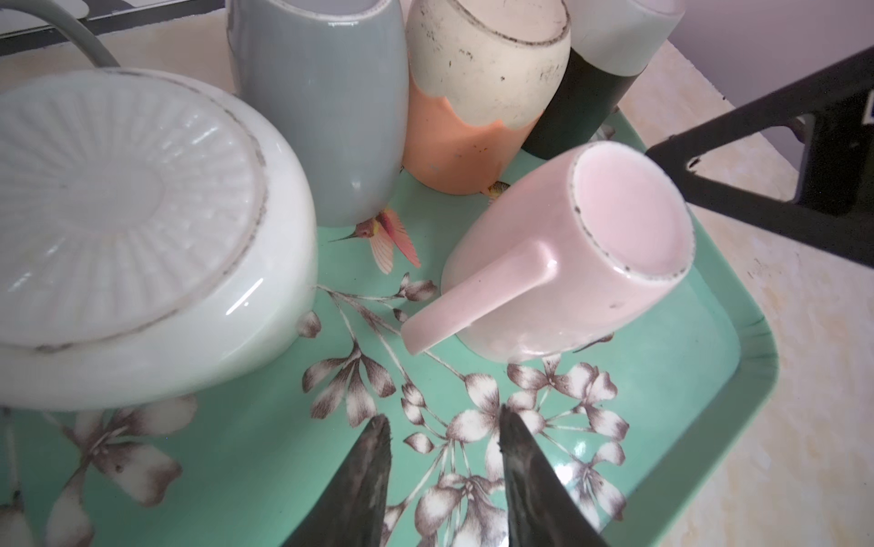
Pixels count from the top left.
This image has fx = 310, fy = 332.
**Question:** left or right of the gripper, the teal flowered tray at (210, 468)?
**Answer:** left

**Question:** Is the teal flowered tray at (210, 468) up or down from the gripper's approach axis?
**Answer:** down

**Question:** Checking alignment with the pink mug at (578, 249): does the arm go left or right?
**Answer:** right

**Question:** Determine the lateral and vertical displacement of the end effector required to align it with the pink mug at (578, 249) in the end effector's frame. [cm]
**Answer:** right by 4.4 and up by 4.7

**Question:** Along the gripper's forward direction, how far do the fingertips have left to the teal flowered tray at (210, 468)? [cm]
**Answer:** 1.7

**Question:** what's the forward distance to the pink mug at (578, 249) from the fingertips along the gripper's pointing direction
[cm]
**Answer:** 2.8

